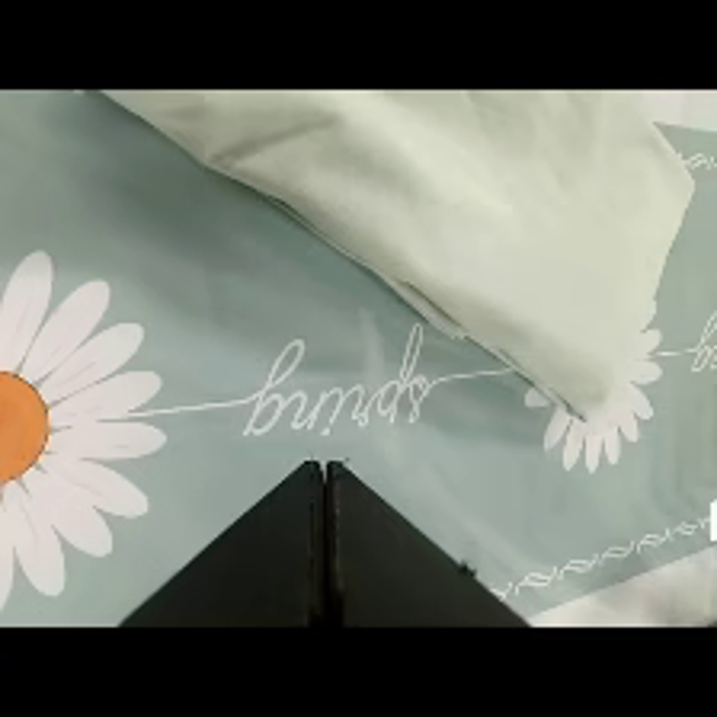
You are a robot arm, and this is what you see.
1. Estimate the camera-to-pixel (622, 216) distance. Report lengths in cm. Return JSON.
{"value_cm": 40.2}
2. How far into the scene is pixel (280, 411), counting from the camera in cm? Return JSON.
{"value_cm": 31.4}
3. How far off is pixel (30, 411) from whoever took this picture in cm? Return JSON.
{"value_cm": 25.9}
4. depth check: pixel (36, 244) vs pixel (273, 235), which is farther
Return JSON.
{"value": "pixel (273, 235)"}
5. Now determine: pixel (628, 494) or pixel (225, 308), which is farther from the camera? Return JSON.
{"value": "pixel (628, 494)"}
